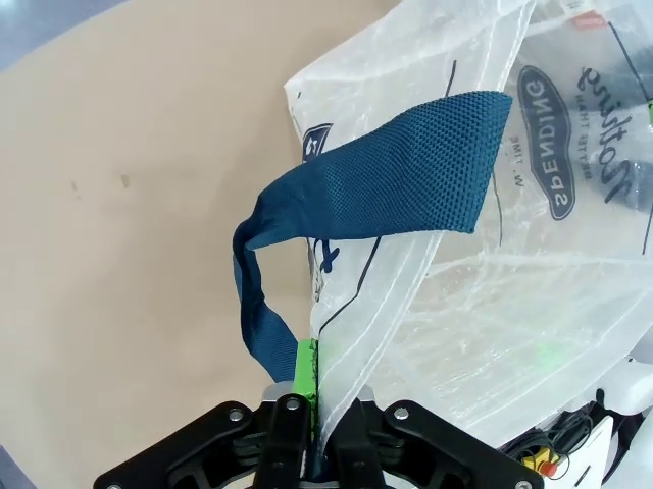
### How much farther into the scene does the point at (218, 271) lie than the blue strap at (377, 188) (metres)?
0.267

### What distance separates the point at (135, 54) from the camera (metres)?
0.303

### Give me the range from the camera to the point at (401, 136). (in metres)
0.087

### Camera-to-point at (78, 300) range (metres)?
0.334

### At what distance from the camera does the point at (128, 436) appear (metres)?
0.371

### What's the z-distance of the point at (165, 121) from the camera (metres)?
0.326

### depth of the point at (50, 446)
(in metres)
0.348

